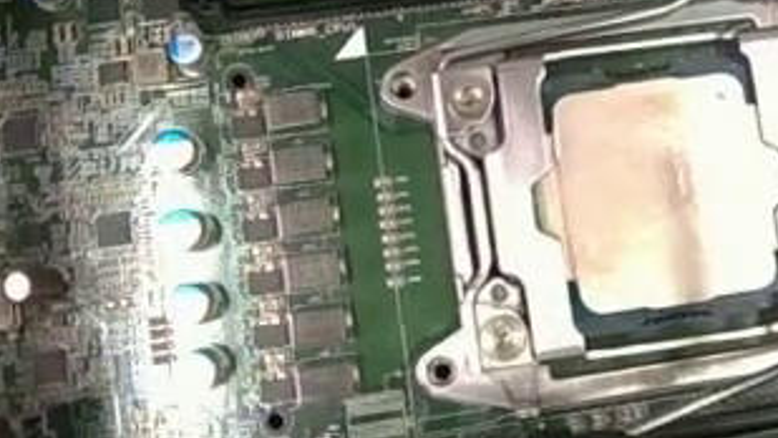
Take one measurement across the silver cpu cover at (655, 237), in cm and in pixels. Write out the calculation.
True size ~ 7.3 cm
Opposite edges: (617, 17), (681, 386)
Apparent size = sqrt((681 - 617)**2 + (386 - 17)**2) = 375 px
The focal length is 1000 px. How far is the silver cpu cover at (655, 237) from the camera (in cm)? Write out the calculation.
Depth = focal length * true size / apparent size = 1000 * 7.3 / 375 = 19.5 cm
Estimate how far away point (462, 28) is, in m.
0.202
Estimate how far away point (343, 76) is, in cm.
19.9
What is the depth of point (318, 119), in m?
0.195
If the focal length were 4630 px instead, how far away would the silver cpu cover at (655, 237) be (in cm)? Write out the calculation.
Depth = focal length * true size / apparent size = 4630 * 7.3 / 375 = 90.1 cm
